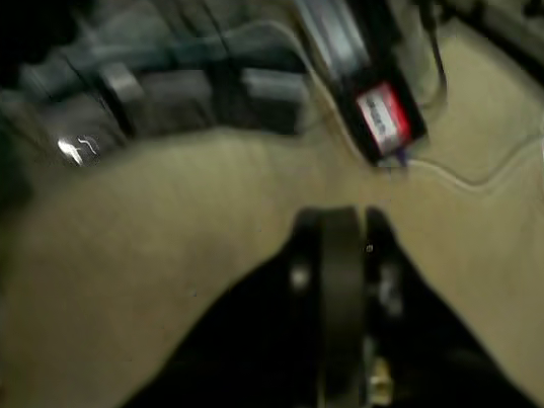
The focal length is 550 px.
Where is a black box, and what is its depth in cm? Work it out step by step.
Position in the image: (383, 114)
Edge pixels: (323, 58), (399, 29)
Apparent size = √((399 - 323)² + (58 - 29)²) = 81 px
Physical size ≈ 10.8 cm
Distance from the camera = focal length × physical size / apparent size = 550 × 10.8 / 81 = 73.3 cm
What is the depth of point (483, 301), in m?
1.136
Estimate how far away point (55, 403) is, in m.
0.961
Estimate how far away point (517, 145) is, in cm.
98.7
